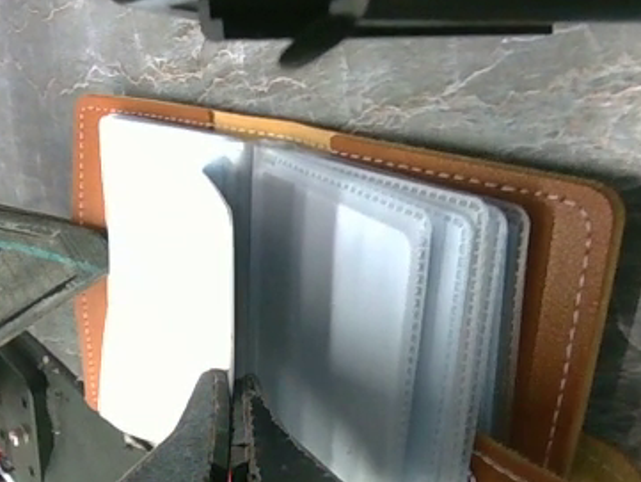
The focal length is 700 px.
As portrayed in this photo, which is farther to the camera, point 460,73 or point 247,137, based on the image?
point 247,137

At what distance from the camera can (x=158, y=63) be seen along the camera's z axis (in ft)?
0.640

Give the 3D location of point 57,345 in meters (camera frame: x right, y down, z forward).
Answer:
(-0.116, 0.046, 0.294)

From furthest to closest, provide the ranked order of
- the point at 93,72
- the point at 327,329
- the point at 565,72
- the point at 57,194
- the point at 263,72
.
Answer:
the point at 57,194, the point at 93,72, the point at 263,72, the point at 327,329, the point at 565,72

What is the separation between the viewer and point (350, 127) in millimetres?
148

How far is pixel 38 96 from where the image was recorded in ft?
0.851

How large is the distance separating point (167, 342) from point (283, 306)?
0.049 m

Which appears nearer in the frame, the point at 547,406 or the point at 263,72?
the point at 547,406

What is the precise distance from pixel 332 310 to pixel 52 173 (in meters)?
0.171

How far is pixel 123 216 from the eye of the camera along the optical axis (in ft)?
0.643

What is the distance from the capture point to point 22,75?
267mm

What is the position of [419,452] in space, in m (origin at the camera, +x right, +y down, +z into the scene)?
(0.017, 0.036, 0.118)

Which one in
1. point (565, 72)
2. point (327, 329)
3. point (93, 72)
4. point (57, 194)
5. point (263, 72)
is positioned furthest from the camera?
point (57, 194)

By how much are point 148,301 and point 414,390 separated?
9.6 cm

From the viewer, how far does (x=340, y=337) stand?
133 millimetres

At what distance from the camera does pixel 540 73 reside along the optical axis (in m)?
0.117

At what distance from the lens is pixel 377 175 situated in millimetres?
128

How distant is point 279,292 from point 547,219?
0.058 m

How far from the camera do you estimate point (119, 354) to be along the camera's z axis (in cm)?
20.7

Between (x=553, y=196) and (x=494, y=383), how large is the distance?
31 millimetres

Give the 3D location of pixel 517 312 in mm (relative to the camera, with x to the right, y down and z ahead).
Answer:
(32, 12, 116)

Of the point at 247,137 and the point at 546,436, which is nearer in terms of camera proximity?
the point at 546,436
